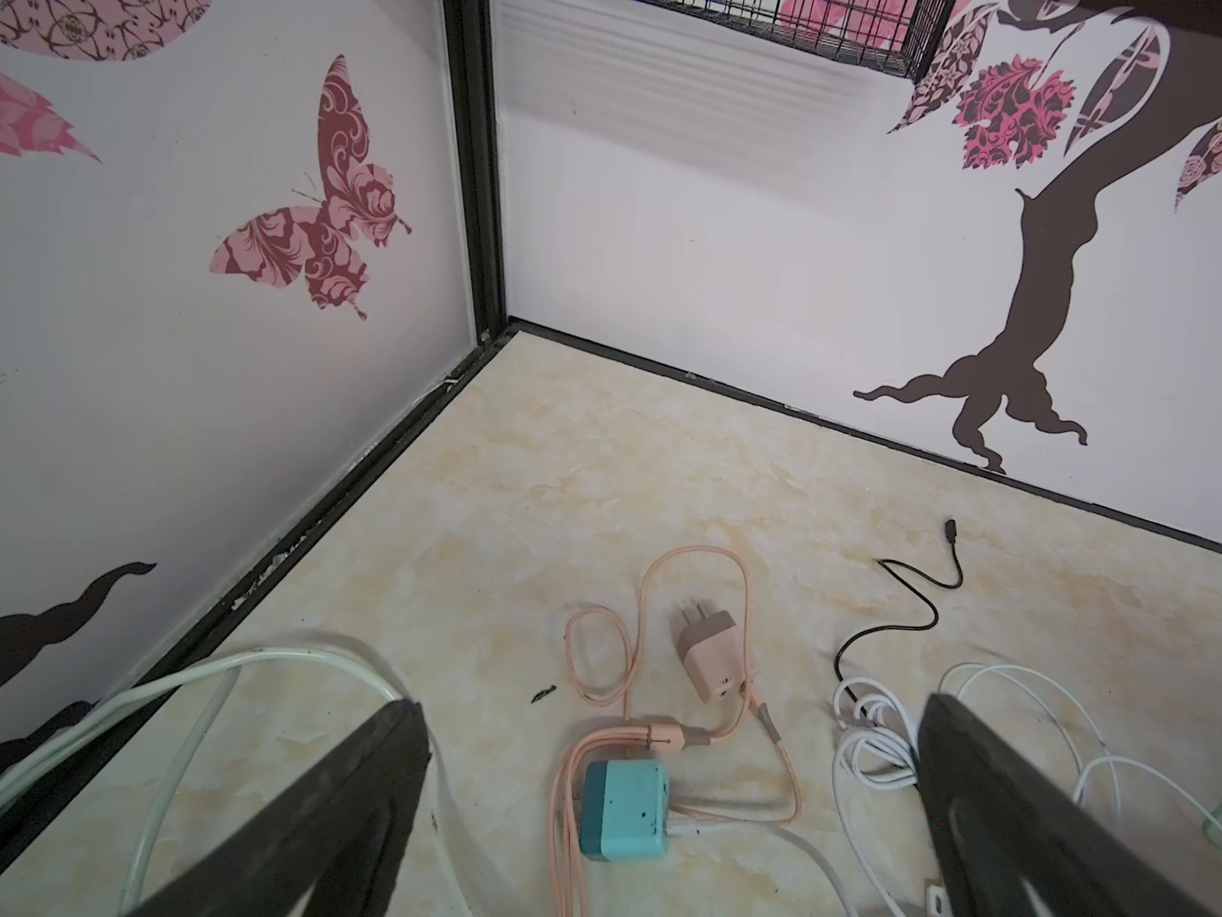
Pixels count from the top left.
Operator: Jaw opening for the teal adapter, in m? Roughly is fine. Tell me briefly.
Robot: Roughly 0.05 m.
